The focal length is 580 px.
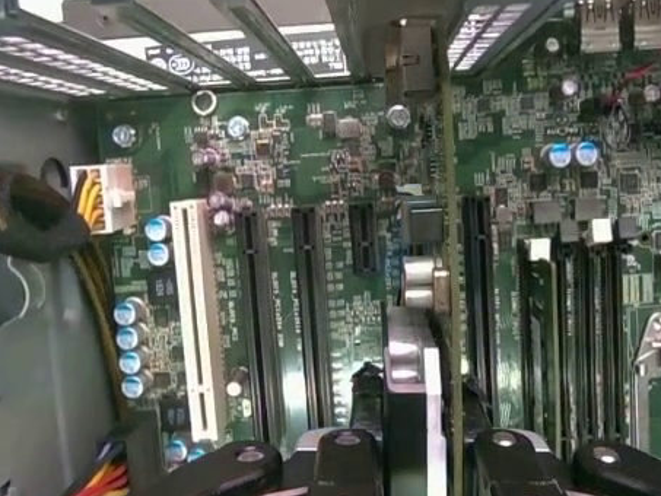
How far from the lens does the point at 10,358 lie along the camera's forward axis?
6.98 inches

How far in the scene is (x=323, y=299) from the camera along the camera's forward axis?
0.21m

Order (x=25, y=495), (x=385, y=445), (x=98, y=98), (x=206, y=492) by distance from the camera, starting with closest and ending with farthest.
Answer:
(x=206, y=492) < (x=385, y=445) < (x=25, y=495) < (x=98, y=98)

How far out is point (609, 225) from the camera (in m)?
0.18

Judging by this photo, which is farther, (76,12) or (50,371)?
(50,371)

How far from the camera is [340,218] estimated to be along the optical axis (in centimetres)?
21.1

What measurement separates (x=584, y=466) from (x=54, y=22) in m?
0.13

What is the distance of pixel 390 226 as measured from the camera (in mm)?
209

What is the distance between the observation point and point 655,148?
0.20m

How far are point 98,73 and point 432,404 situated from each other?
0.13 metres

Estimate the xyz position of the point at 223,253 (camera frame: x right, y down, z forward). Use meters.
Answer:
(-0.039, 0.002, 0.216)

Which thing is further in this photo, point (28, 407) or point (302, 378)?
point (302, 378)

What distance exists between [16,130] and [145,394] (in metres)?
0.10

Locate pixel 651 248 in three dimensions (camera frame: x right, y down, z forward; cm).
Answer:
(11.9, 0.0, 20.2)

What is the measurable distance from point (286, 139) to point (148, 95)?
0.166 feet

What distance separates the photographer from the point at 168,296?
21.7cm

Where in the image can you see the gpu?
(420, 296)

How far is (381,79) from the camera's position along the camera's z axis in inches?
7.85
